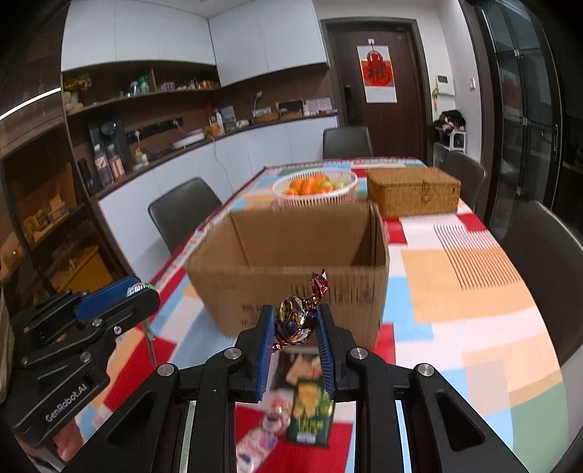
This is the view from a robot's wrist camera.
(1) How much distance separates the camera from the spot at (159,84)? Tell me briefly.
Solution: The camera depth at the spot at (159,84) is 1.20 metres.
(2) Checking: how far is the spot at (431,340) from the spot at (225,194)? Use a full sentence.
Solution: The segment joining the spot at (431,340) and the spot at (225,194) has a length of 1.69 metres.
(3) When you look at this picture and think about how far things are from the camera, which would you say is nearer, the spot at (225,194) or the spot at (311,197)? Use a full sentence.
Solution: Of the spot at (225,194) and the spot at (311,197), the lower depth value goes to the spot at (311,197).
